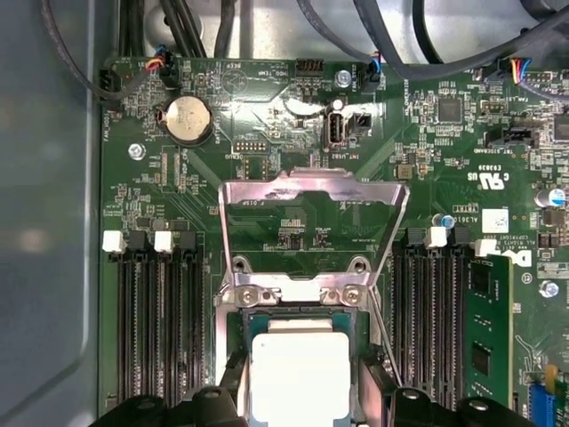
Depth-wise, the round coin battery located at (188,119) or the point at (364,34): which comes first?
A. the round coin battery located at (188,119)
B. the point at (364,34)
A
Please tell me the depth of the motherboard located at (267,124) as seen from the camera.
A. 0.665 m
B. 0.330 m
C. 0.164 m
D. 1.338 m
C
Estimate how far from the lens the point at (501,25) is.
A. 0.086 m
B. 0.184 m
B
